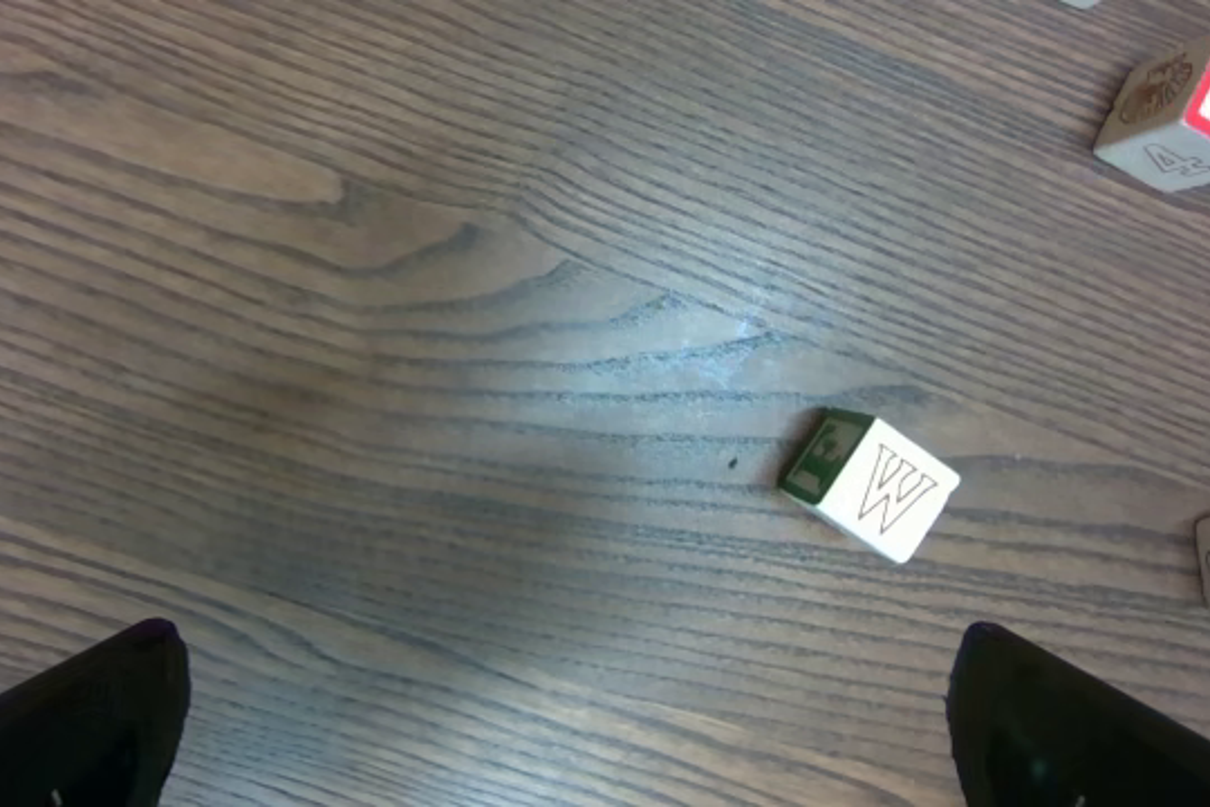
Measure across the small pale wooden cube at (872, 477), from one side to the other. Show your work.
Physical span ≈ 3.0 cm
Edges: (841, 527), (900, 434)
Span in the image = sqrt((900 - 841)^2 + (527 - 434)^2) = 110 px
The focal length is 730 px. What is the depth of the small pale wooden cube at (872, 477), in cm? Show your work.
Depth = focal length * physical span / span in the image = 730 * 3.0 / 110 = 19.9 cm
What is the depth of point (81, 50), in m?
0.198
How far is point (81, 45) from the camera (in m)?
0.198
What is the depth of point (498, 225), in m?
0.212
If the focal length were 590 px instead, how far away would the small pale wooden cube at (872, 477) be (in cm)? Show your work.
Depth = focal length * physical span / span in the image = 590 * 3.0 / 110 = 16.1 cm
